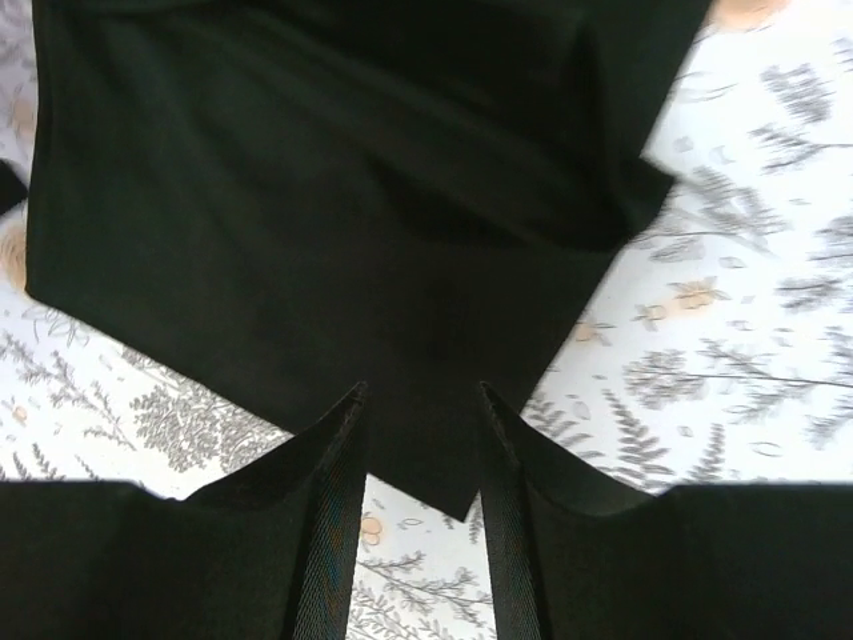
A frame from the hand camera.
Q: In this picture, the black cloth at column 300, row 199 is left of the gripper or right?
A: Left
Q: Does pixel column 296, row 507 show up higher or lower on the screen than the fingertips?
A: Lower
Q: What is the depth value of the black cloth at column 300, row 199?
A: Approx. 21.2 centimeters
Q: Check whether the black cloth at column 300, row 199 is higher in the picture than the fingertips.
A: Yes
